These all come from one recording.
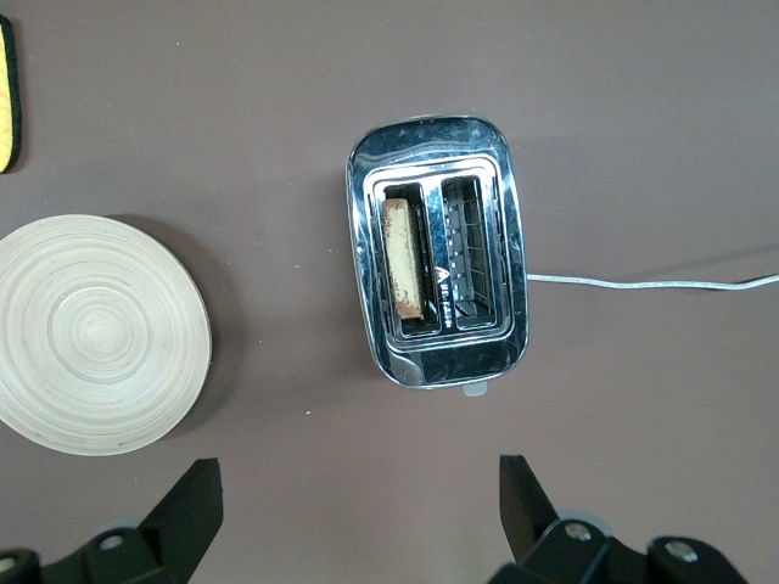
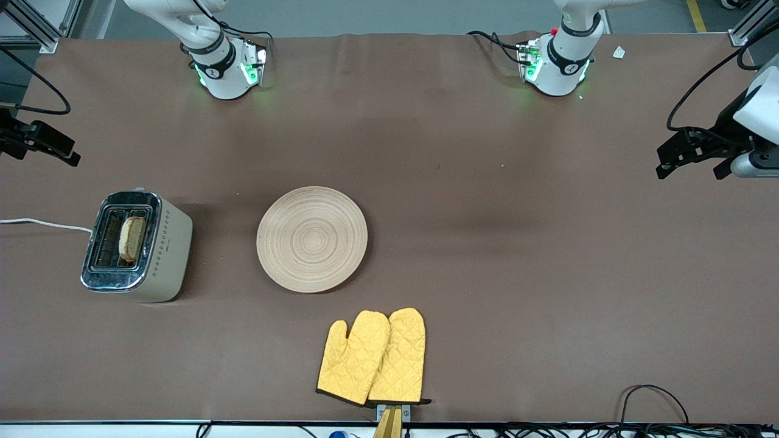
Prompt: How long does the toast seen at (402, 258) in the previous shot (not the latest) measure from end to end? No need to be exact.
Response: 11 cm

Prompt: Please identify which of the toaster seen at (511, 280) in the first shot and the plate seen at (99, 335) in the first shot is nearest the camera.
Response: the toaster

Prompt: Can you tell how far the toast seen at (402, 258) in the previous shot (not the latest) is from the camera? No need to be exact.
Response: 44 cm

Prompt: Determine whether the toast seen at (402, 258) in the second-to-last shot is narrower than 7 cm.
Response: yes

